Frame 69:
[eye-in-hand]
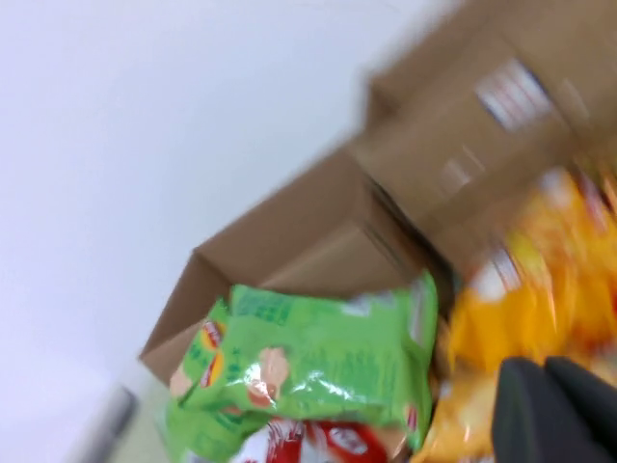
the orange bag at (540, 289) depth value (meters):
0.403
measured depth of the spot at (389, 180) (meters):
0.497
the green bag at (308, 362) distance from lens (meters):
0.440
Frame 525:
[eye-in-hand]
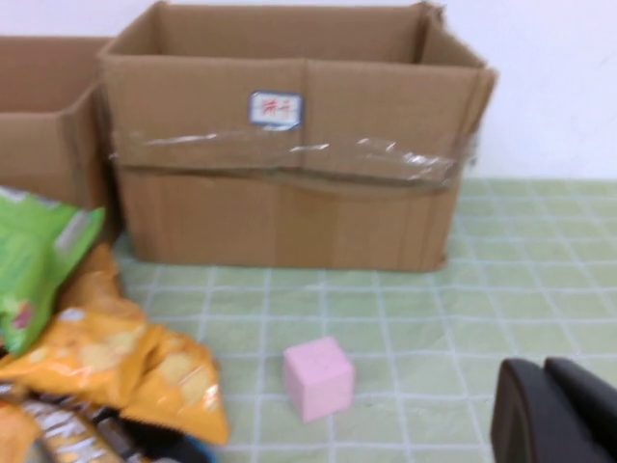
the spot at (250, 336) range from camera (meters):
0.440
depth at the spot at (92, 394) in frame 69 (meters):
1.009
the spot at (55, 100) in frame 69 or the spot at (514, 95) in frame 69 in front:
spot at (514, 95) in frame 69
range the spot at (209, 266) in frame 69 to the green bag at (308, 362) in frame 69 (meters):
0.367
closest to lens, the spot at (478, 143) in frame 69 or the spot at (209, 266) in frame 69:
spot at (478, 143) in frame 69
